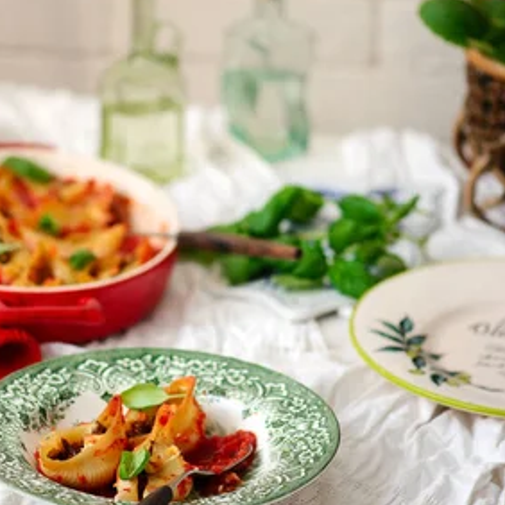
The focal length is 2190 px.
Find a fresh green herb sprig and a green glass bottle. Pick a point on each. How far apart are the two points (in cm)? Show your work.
Fresh green herb sprig: pixel (321, 242), depth ≈ 189.2 cm
Green glass bottle: pixel (145, 90), depth ≈ 206.4 cm
Offset across the image ≈ 20.9 cm
Depth offset = 206.4 − 189.2 = 17.2 cm
Total distance = √(offset across the image² + depth offset²) = √(20.9² + 17.2²) = 27.1 cm
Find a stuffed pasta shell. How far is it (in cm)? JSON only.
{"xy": [85, 450], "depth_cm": 152.7}
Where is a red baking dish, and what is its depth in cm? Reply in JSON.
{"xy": [43, 303], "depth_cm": 172.8}
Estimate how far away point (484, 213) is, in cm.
200.8
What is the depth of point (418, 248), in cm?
191.8
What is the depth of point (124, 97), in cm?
206.4
